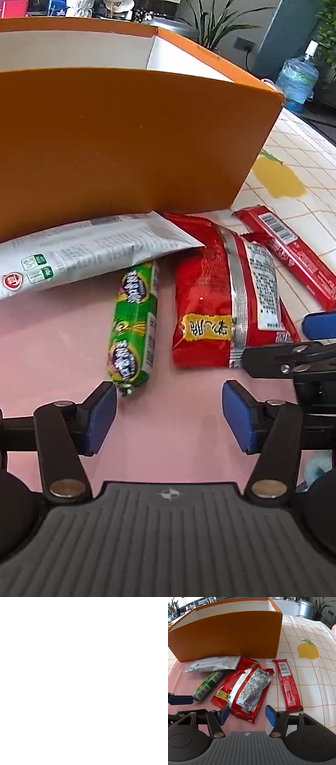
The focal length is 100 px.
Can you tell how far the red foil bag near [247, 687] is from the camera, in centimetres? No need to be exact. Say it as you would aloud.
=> Sixteen centimetres.
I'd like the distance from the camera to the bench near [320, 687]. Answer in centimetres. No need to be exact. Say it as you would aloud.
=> Seventeen centimetres.
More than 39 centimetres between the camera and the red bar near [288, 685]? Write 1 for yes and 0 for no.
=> 0
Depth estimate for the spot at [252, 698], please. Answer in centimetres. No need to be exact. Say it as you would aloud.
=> Fifteen centimetres.
